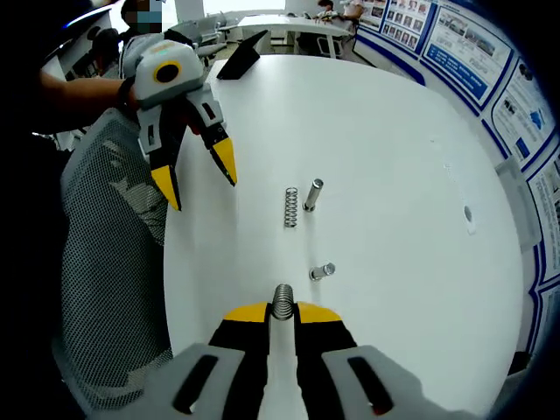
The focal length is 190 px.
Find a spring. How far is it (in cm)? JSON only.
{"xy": [290, 212], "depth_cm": 24.2}
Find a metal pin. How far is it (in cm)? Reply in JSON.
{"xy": [318, 184], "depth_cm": 19.3}
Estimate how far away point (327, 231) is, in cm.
23.6
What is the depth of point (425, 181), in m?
0.286
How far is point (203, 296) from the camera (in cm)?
19.5
